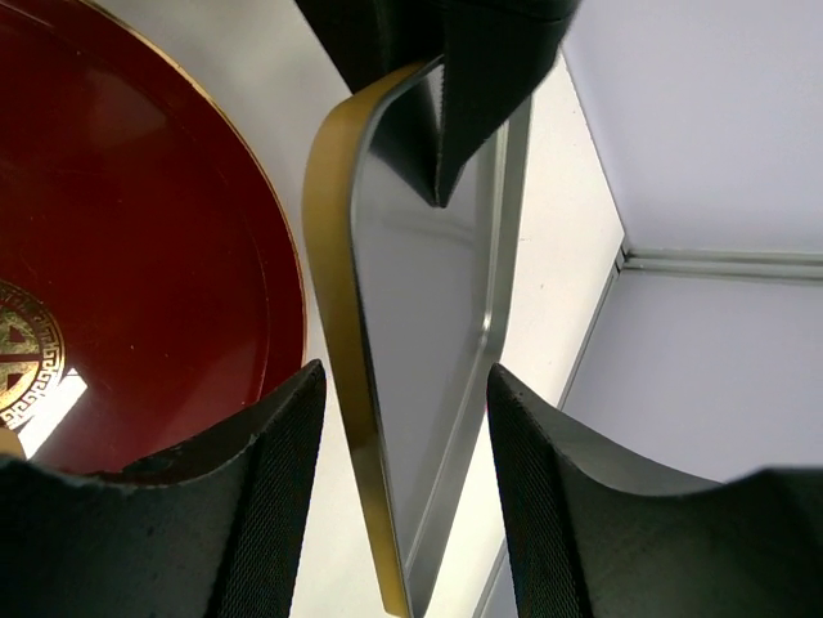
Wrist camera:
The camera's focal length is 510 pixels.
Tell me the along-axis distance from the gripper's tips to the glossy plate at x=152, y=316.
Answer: about 7.6 centimetres
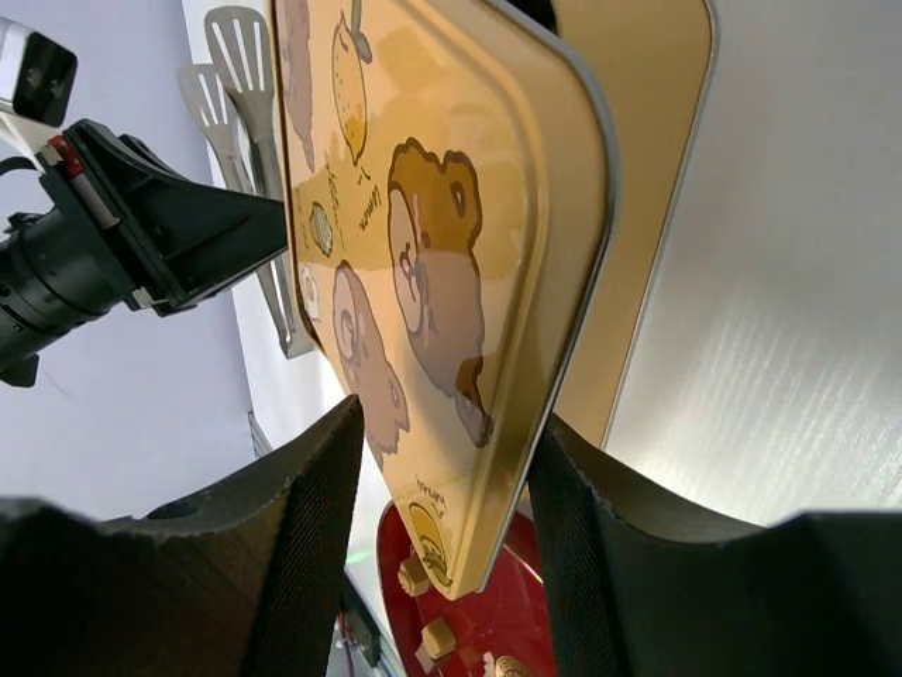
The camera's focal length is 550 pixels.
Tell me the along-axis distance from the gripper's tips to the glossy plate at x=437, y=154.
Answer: about 1.4 centimetres
